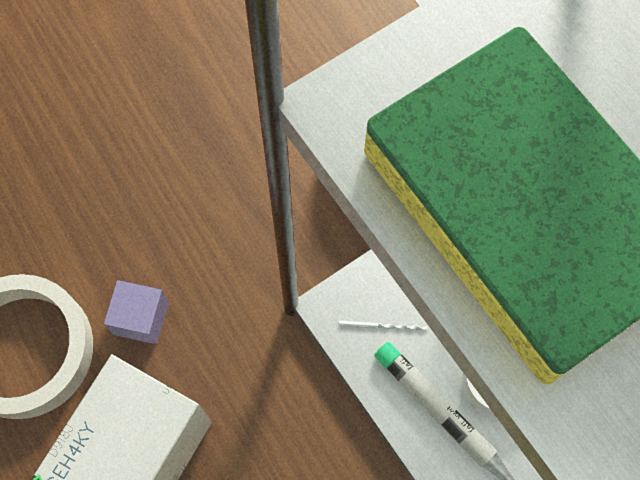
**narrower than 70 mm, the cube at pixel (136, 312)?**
Yes.

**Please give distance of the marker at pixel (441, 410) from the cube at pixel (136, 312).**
Approx. 216 mm.

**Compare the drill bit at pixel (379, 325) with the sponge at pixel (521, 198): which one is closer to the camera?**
The sponge.

